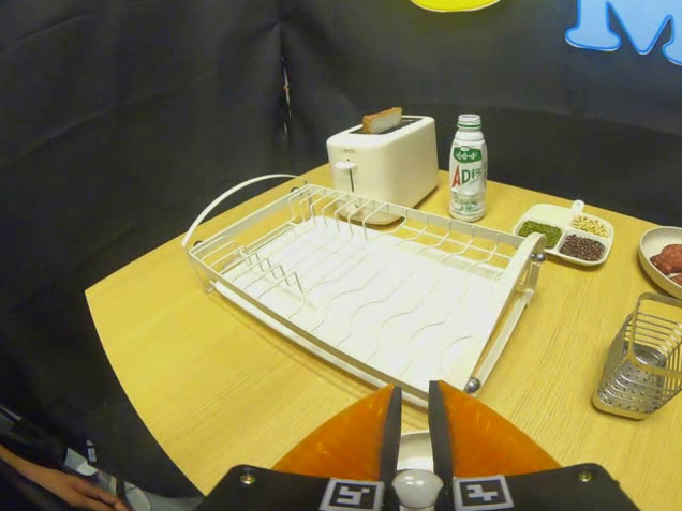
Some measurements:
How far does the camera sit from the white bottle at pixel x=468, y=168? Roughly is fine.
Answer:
The depth is 0.50 m.
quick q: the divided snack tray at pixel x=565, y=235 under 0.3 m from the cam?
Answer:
No
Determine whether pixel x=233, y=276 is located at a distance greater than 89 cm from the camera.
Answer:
No
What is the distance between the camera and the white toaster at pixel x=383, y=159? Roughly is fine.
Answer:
Depth: 0.50 m.
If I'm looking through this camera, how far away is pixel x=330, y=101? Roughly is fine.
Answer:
That's 0.91 m.
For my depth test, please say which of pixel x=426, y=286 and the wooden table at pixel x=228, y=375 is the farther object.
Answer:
I'd go with pixel x=426, y=286.
